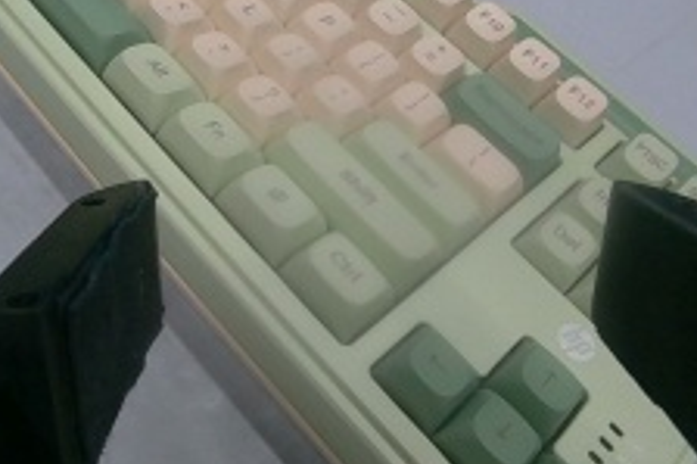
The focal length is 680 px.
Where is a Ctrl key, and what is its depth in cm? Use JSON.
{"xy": [334, 275], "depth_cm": 15.2}
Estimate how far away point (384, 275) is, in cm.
16.0
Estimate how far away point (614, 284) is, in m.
0.097
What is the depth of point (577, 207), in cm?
18.6
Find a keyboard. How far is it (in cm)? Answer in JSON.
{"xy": [378, 144], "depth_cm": 17.8}
